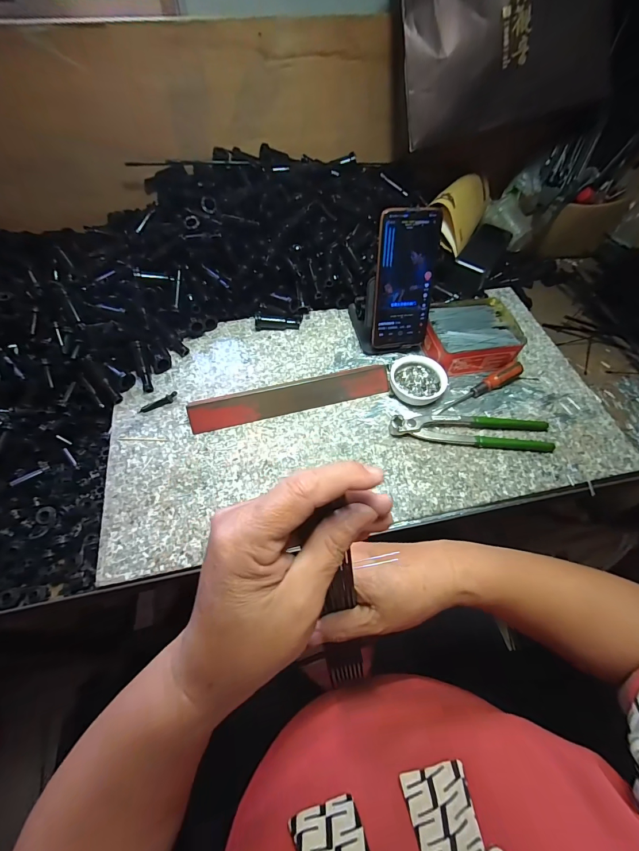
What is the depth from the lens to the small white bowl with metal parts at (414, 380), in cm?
47.6
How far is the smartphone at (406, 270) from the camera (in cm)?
45.9
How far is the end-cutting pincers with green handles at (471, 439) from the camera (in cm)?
44.3
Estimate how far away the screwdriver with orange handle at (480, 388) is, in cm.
47.6
